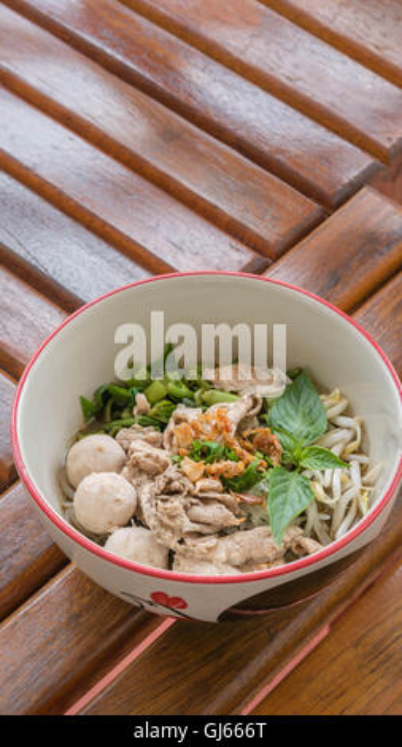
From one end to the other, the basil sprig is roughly 8cm.
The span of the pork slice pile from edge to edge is 7cm.
